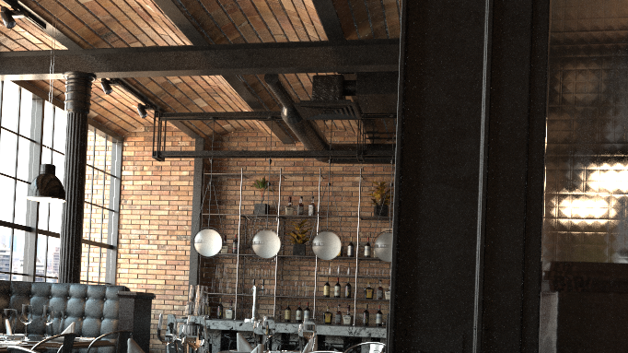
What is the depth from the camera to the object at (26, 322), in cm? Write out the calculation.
Edges: (25, 303), (24, 341)
True size parallel to the image plane ≈ 27.4 cm
Size in pixels = √((25 − 24)² + (341 − 303)²) = 38 px
Focal length ≈ 820 px
Depth = focal length × true size / size in pixels = 820 × 27.4 / 38 = 591.3 cm
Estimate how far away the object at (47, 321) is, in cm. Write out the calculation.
Edges: (50, 308), (45, 335)
True size parallel to the image plane ≈ 20.9 cm
Size in pixels = √((50 − 45)² + (335 − 308)²) = 27 px
Depth = focal length × true size / size in pixels = 820 × 20.9 / 27 = 634.7 cm
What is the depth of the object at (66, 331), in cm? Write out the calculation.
Edges: (57, 336), (79, 321)
True size parallel to the image plane ≈ 19.6 cm
Size in pixels = √((79 − 57)² + (336 − 321)²) = 27 px
Depth = focal length × true size / size in pixels = 820 × 19.6 / 27 = 595.3 cm
